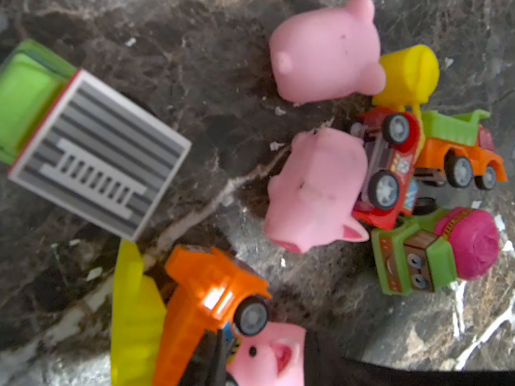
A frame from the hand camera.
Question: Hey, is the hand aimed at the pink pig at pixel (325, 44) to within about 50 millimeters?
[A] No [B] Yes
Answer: A

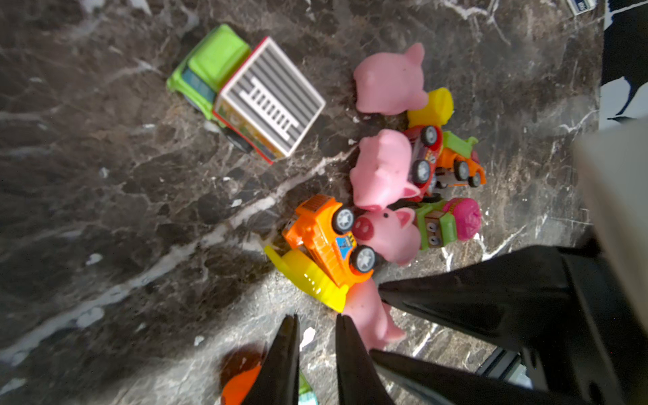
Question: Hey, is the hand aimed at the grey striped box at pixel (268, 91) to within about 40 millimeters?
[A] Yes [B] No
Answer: B

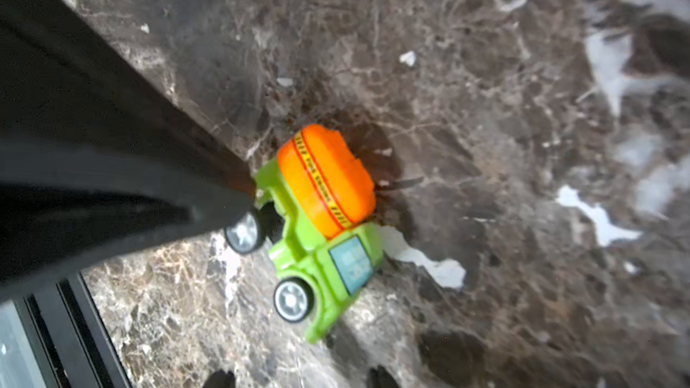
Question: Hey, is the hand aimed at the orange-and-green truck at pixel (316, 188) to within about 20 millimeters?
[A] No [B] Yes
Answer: A

